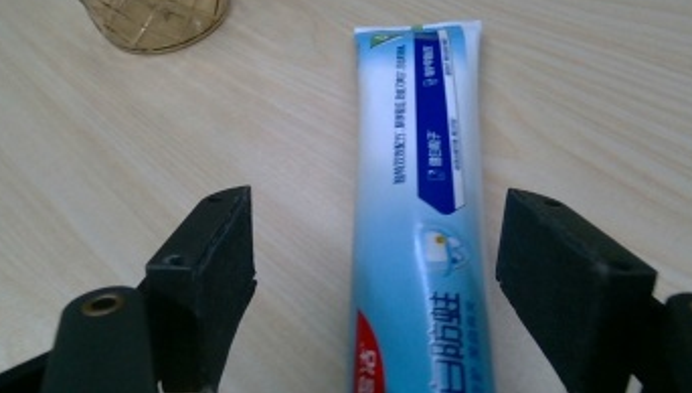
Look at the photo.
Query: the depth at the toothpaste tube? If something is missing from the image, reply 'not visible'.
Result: 12.6 centimetres
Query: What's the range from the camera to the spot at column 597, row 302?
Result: 7.0 centimetres
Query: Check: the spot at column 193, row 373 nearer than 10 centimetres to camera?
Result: yes
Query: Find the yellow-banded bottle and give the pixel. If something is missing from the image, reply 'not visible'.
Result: not visible
